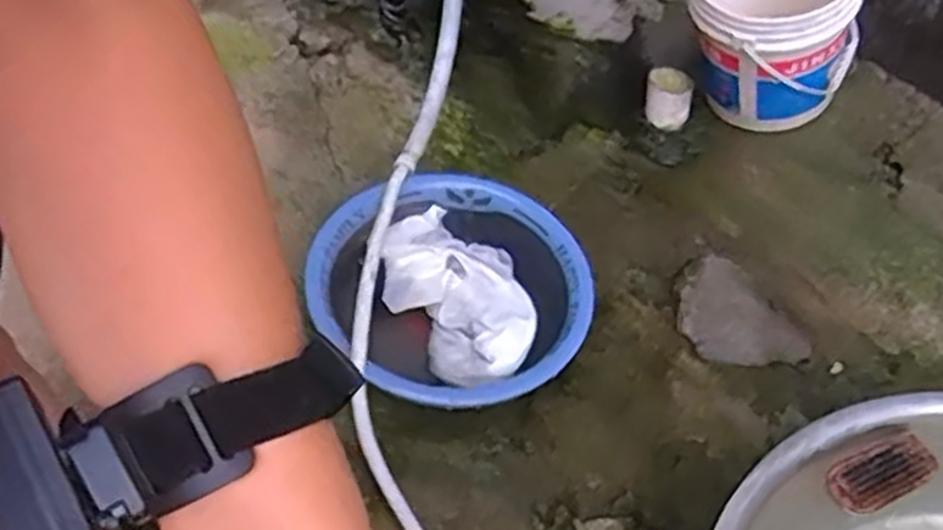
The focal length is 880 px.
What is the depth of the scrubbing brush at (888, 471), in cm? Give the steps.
Edges: (832, 498), (926, 445)
Actual size across the view ~ 11.6 cm
Size in the image = sqrt((926 - 832)**2 + (498 - 445)**2) = 108 px
Distance from the camera = focal length * actual size / size in the image = 880 * 11.6 / 108 = 94.5 cm
